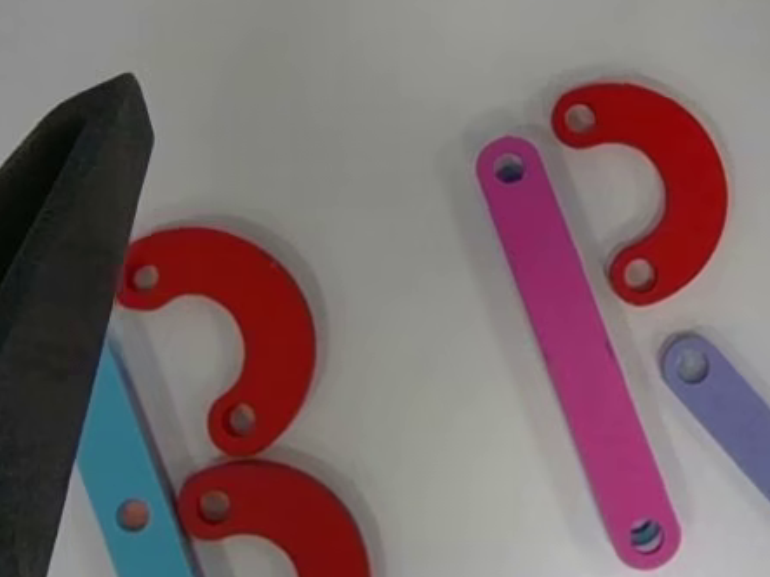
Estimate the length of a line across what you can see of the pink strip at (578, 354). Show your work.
Physical size ≈ 13.0 cm
Opposite edges: (501, 140), (655, 567)
Size in pixels = √((655 − 501)² + (567 − 140)²) = 454 px
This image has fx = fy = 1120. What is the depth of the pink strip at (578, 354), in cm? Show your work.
Depth = focal length × physical size ÷ size in pixels = 1120 × 13.0 ÷ 454 = 32.1 cm
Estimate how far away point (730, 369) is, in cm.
33.1
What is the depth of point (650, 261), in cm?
33.5
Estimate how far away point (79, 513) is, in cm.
32.5
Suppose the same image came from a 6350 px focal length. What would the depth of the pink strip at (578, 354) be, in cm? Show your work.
Depth = focal length × physical size ÷ size in pixels = 6350 × 13.0 ÷ 454 = 181.8 cm
